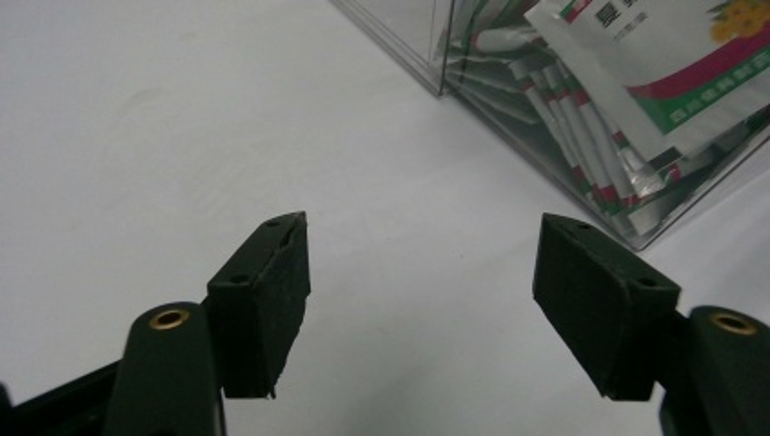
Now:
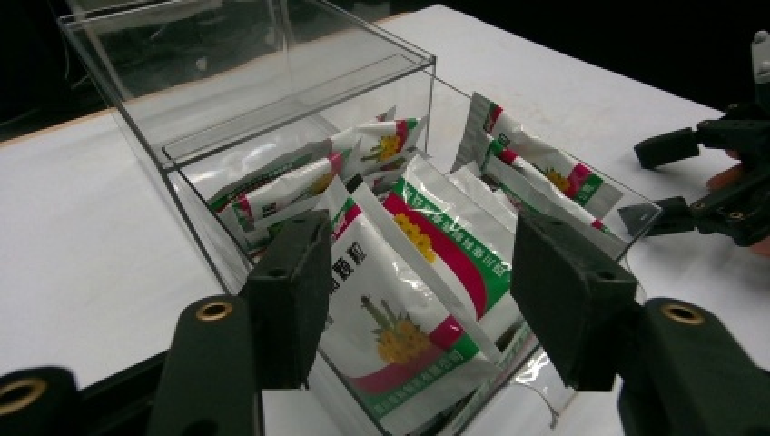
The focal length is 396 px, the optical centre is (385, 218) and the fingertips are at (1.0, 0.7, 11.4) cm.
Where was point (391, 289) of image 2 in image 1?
out of view
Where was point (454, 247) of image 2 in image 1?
out of view
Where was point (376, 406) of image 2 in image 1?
[675, 112]
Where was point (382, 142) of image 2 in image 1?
out of view
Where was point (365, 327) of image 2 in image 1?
[699, 10]
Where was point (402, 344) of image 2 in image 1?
[758, 9]
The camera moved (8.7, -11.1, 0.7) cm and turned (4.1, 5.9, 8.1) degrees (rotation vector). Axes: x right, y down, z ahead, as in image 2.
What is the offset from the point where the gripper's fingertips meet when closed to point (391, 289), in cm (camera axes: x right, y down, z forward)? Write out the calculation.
Same point in image 1: out of view, so can't triangulate
Depth by eye ≈ 12.8 cm
Right of the camera = (x - centre x) * depth / focal length = (391 - 385) * 12.8 / 396 = 0.2 cm
Down from the camera = (y - centre y) * depth / focal length = (289 - 218) * 12.8 / 396 = 2.3 cm
Offset = (right, down, depth) - fingertips = (0.2, 2.3, 12.8) - (1.0, 0.7, 11.4) = (-0.8, 1.6, 1.4) cm
Between the fingers? no
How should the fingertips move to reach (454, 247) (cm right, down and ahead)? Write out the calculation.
Same point in image 1: out of view, so can't triangulate
Depth by eye ≈ 15.2 cm
Right of the camera = (x - centre x) * depth / focal length = (454 - 385) * 15.2 / 396 = 2.6 cm
Down from the camera = (y - centre y) * depth / focal length = (247 - 218) * 15.2 / 396 = 1.1 cm
Offset = (right, down, depth) - fingertips = (2.6, 1.1, 15.2) - (1.0, 0.7, 11.4) = (1.6, 0.4, 3.8) cm
Between the fingers? no
